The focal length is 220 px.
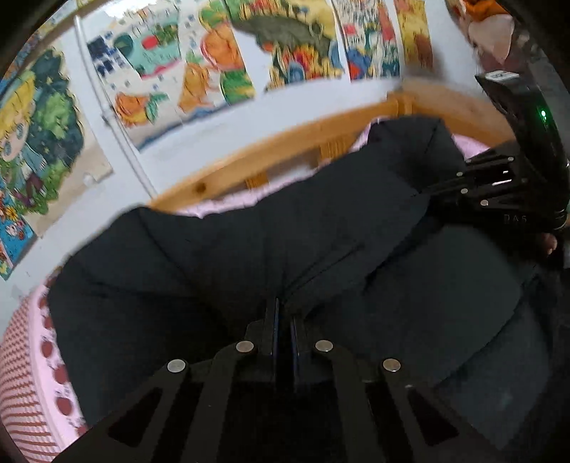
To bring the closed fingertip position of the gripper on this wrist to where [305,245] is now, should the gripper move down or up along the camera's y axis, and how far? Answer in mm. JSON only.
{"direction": "up", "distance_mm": 36}

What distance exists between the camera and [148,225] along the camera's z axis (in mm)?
152

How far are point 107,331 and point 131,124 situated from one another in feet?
1.195

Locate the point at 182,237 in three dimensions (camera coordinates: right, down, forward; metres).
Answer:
(-0.072, -0.007, 0.150)

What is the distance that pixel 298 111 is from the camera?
43.3 centimetres

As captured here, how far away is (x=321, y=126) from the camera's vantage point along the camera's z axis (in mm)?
416

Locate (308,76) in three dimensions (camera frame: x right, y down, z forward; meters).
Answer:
(0.062, -0.391, 0.387)

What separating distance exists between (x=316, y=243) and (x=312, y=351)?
0.066 meters

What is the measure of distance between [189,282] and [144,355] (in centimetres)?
5.8

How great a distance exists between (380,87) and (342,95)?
16.9 cm

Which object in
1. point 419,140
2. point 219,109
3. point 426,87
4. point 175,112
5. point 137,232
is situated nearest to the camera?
point 137,232

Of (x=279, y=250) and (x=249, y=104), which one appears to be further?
(x=249, y=104)

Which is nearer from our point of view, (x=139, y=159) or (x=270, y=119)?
(x=139, y=159)

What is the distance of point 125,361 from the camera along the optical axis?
0.095 metres

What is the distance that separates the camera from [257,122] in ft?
1.335

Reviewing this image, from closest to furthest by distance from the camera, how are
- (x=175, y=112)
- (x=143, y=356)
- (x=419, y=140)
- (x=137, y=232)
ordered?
1. (x=143, y=356)
2. (x=137, y=232)
3. (x=419, y=140)
4. (x=175, y=112)

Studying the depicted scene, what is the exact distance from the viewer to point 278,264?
0.123m

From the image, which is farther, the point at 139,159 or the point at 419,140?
the point at 139,159

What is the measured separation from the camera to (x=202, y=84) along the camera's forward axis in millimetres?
306

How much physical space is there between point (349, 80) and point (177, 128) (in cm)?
44.1

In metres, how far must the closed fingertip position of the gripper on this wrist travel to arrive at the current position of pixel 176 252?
0.083

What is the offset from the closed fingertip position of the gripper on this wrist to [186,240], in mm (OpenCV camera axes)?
(-68, -40, 19)

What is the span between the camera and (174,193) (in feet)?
1.168

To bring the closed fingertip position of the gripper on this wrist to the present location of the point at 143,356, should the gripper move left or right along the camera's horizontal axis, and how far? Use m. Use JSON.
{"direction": "left", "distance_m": 0.083}

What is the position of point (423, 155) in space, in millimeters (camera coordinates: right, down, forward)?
(176, -114, 214)

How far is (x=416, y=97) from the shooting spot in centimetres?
44.9

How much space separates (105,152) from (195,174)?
19.2 centimetres
